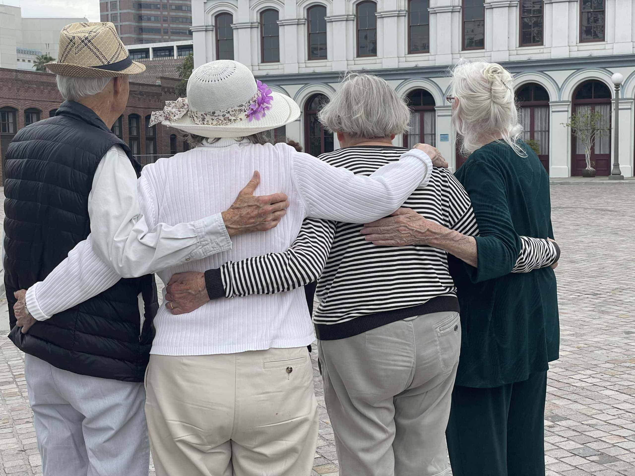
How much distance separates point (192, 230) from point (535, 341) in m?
1.43

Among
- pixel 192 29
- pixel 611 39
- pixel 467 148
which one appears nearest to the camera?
pixel 467 148

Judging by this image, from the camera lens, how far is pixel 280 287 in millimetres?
2234

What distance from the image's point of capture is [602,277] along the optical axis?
360 inches

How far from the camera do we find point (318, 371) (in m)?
5.63

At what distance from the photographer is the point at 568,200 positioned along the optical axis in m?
19.8

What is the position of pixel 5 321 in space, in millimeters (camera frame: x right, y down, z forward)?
(-3172, 852, 7598)

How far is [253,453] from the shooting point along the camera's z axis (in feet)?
7.39

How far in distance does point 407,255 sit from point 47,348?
1199 mm

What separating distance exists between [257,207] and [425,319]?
699 millimetres

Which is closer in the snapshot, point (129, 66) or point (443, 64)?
point (129, 66)

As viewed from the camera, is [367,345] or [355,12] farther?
[355,12]

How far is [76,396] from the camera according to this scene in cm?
237

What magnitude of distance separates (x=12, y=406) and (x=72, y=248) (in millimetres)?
3059

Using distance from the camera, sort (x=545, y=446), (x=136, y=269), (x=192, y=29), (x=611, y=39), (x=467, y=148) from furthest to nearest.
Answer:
(x=192, y=29) → (x=611, y=39) → (x=545, y=446) → (x=467, y=148) → (x=136, y=269)

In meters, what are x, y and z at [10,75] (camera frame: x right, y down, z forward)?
(-15.78, -8.38, 38.41)

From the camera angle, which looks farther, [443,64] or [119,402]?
[443,64]

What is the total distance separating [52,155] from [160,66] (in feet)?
246

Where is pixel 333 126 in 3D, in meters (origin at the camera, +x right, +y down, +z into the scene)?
(0.06, -0.39, 2.62)

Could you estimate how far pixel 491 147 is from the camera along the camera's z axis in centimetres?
277

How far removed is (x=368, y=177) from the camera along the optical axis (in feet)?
7.84

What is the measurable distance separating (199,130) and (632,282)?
769 cm

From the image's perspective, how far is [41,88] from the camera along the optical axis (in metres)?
39.4
